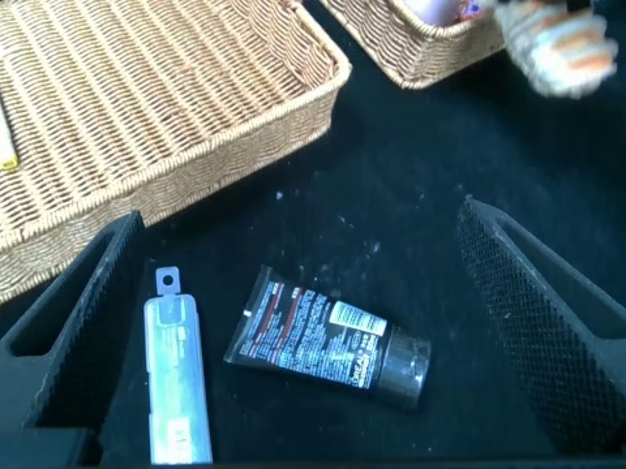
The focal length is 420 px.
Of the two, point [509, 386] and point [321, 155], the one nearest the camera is point [509, 386].
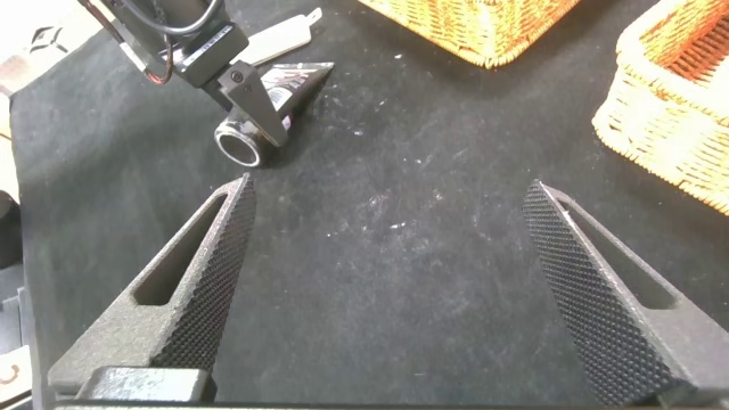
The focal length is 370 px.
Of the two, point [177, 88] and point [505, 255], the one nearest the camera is point [505, 255].
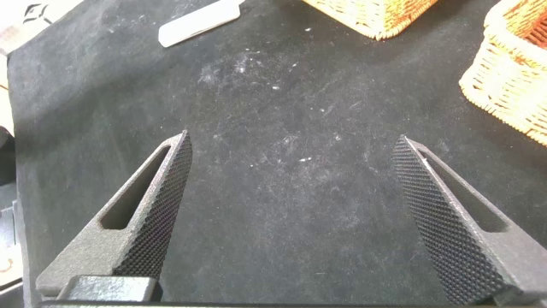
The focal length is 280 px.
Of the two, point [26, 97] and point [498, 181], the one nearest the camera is point [498, 181].
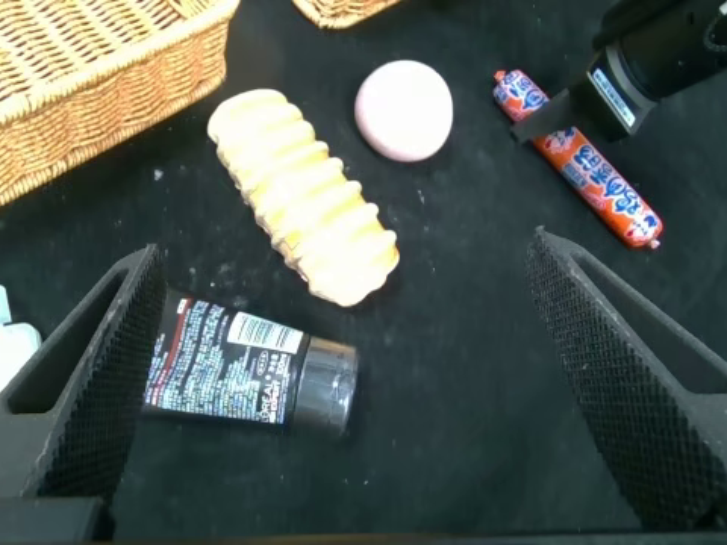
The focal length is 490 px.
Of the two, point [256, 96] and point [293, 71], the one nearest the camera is point [256, 96].
